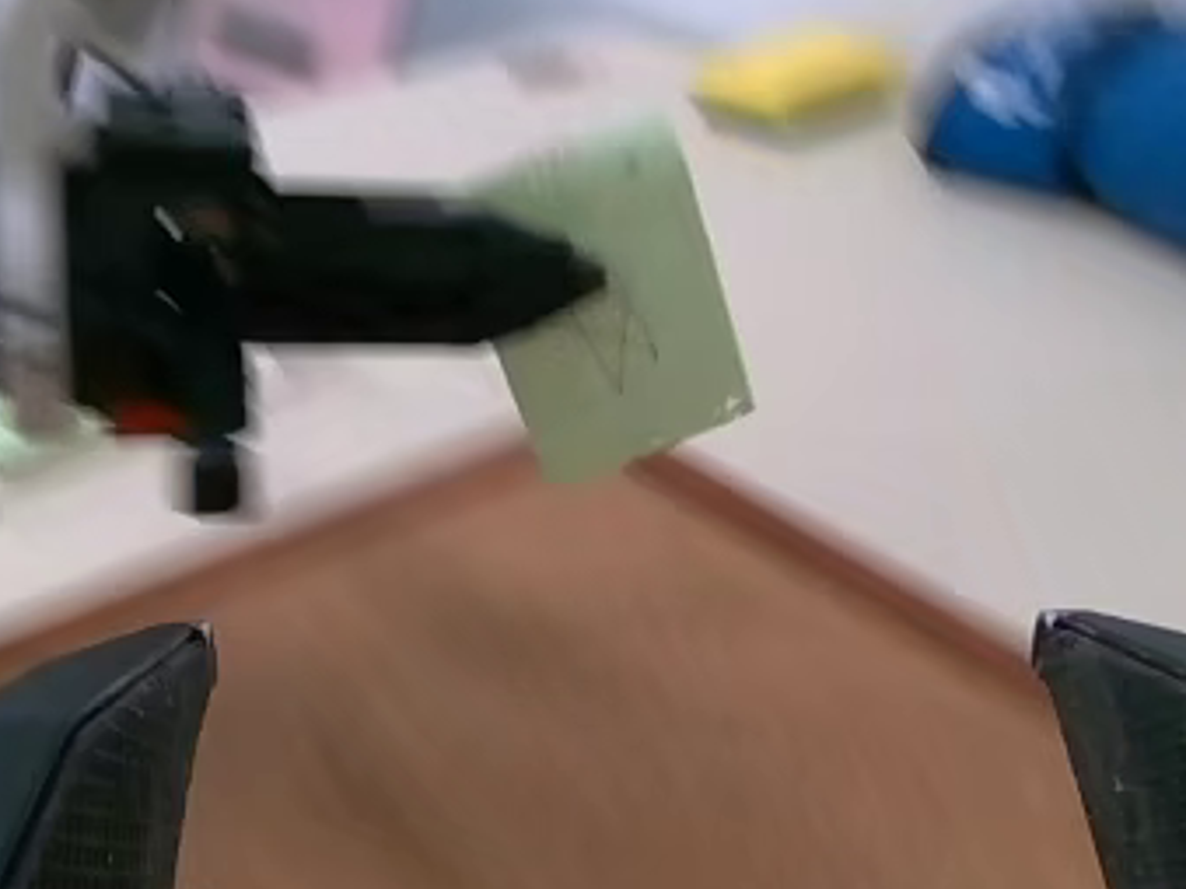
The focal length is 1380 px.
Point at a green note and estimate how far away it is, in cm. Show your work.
Pixel: (620, 299)
Edges: (555, 149), (656, 451)
Span in pixels = sqrt((656 - 555)^2 + (451 - 149)^2) = 318 px
True span ≈ 6.6 cm
Distance from the camera = focal length * true span / span in pixels = 1380 * 6.6 / 318 = 28.6 cm
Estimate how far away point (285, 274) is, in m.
0.254
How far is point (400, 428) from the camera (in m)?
0.495
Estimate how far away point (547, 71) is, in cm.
88.4
